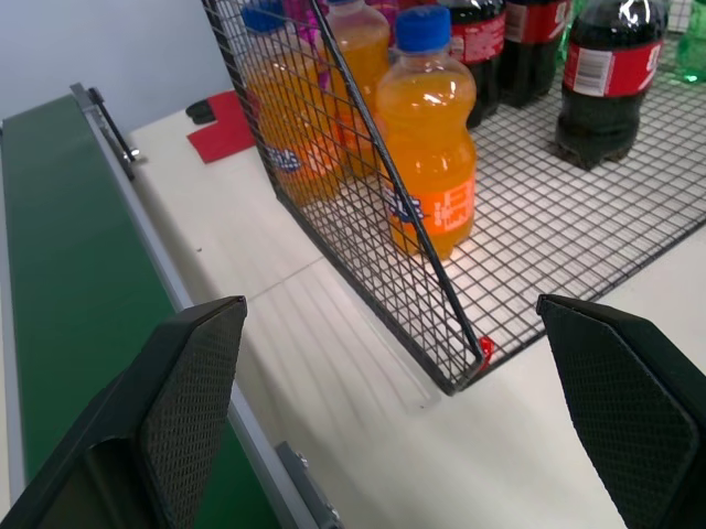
the surface at column 286, row 72 compared to the surface at column 437, row 65, nearer: the surface at column 437, row 65
sensor-to-surface at column 421, row 71 distance: 22.9 cm
sensor-to-surface at column 391, row 165 distance: 16.7 cm
estimated depth of the surface at column 644, row 324: 7.5 cm
camera-to-surface at column 273, row 478 distance: 15.6 cm
